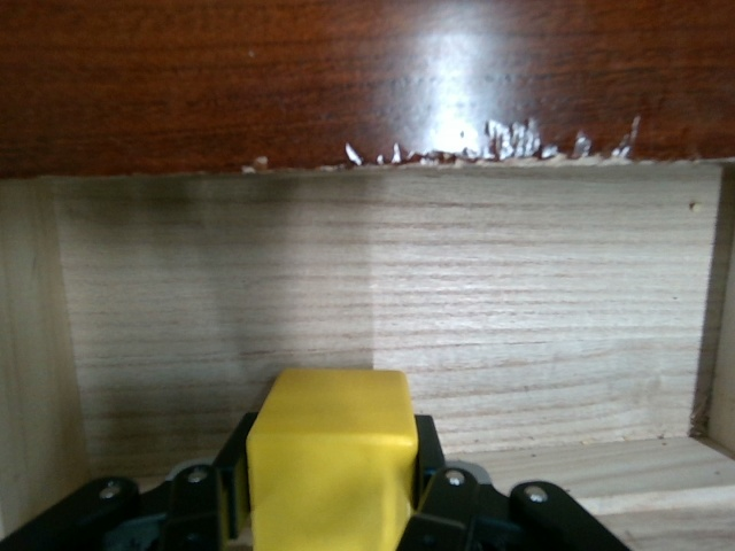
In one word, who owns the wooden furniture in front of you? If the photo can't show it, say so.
Unknown
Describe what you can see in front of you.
A yellow block with rounded edges sits between your black gripper fingers, in front of an open compartment of pale, grained wood. Across the top is a glossy reddish-brown wooden panel whose lower edge is chipped and worn.
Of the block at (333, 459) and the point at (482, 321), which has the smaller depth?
the block
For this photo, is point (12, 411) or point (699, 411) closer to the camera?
point (12, 411)
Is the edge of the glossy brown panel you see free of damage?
No, its lower edge is chipped.
